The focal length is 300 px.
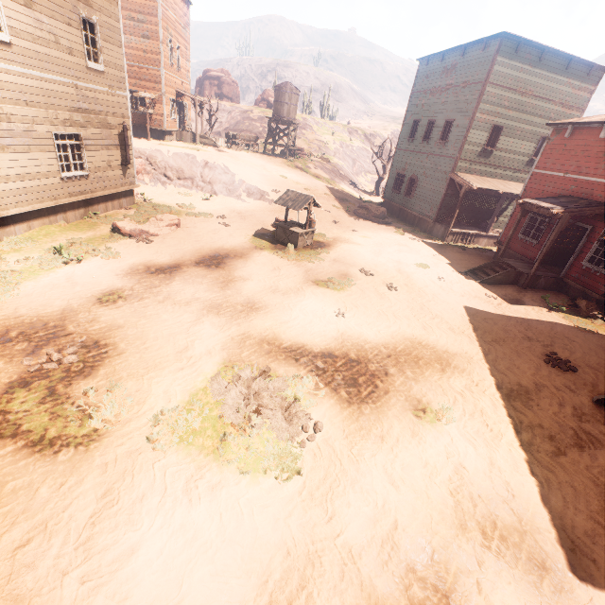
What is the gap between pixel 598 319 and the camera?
11.3 meters

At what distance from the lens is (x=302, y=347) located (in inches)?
296

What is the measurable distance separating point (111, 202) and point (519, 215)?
19390mm

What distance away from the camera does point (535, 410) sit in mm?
6883

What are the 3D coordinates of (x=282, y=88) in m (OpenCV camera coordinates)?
(-1.98, -20.85, 29.45)

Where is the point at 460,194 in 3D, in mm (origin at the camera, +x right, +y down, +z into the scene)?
(9733, -6653, 18594)

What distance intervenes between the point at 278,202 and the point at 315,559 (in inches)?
499

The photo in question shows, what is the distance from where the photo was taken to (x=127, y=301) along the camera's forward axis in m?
8.23

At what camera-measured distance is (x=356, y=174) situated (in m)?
42.9

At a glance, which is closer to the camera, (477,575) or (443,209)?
(477,575)

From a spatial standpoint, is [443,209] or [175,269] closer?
[175,269]

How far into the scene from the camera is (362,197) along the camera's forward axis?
32.5 m

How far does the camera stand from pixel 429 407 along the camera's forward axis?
21.0 feet

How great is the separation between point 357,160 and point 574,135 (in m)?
33.6

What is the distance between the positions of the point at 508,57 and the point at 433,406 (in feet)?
68.5

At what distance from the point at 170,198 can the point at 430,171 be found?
1777cm

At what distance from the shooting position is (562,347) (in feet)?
31.1

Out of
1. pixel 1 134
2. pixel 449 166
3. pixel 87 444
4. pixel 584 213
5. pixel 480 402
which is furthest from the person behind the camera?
pixel 449 166

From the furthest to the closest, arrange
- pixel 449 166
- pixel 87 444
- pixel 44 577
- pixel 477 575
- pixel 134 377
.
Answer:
pixel 449 166
pixel 134 377
pixel 87 444
pixel 477 575
pixel 44 577

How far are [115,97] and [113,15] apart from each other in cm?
295

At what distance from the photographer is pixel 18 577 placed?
3.28 meters

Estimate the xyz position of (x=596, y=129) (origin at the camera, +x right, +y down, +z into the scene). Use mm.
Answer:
(12569, -7387, 12953)

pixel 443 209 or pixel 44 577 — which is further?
pixel 443 209
